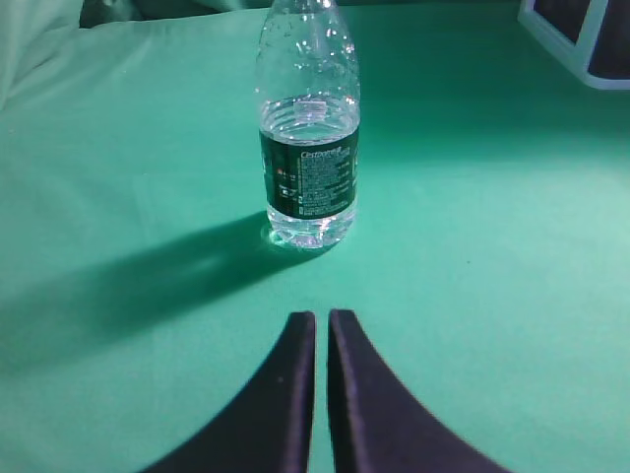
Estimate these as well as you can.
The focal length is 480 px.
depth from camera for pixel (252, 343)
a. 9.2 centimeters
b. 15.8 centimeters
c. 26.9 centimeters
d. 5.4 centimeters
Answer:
c. 26.9 centimeters
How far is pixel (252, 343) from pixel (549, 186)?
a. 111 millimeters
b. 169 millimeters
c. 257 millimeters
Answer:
c. 257 millimeters
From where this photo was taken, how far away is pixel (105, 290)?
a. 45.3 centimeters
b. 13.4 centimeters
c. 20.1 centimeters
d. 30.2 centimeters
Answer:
d. 30.2 centimeters
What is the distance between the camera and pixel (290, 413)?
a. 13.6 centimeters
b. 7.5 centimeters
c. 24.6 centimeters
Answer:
b. 7.5 centimeters
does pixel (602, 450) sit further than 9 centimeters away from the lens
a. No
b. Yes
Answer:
b. Yes
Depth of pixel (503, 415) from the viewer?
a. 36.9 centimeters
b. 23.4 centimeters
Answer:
b. 23.4 centimeters
